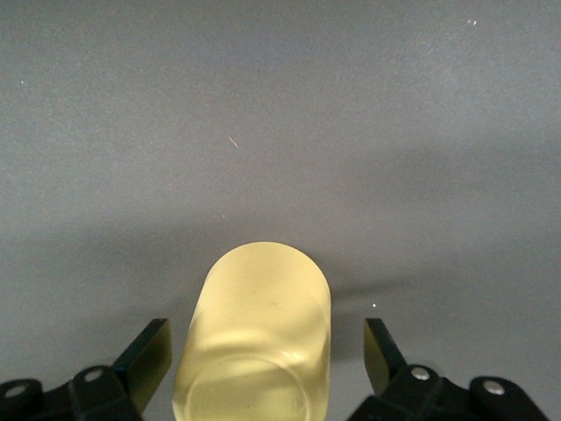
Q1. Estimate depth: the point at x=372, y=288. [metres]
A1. 0.199

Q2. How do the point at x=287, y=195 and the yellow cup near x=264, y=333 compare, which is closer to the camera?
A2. yellow cup near x=264, y=333

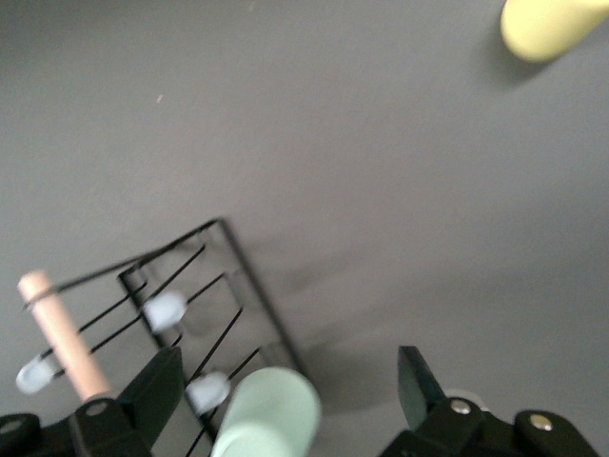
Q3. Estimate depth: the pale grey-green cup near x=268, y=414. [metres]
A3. 0.254

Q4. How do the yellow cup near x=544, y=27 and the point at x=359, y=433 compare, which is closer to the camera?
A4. yellow cup near x=544, y=27

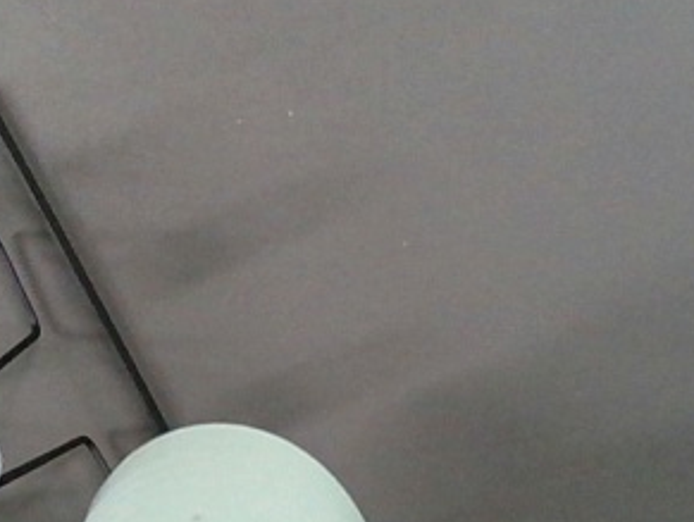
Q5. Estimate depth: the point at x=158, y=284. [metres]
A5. 0.357

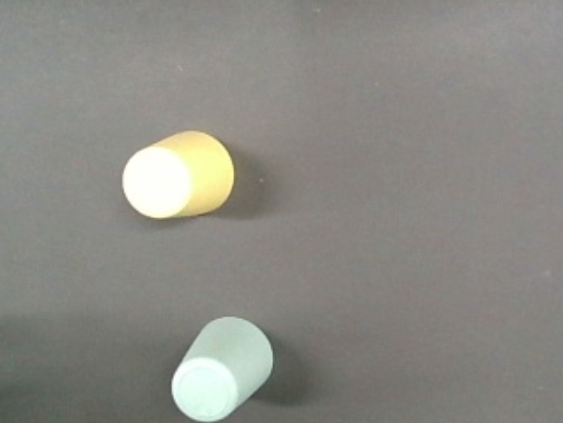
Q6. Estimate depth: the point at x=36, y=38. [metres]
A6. 0.654

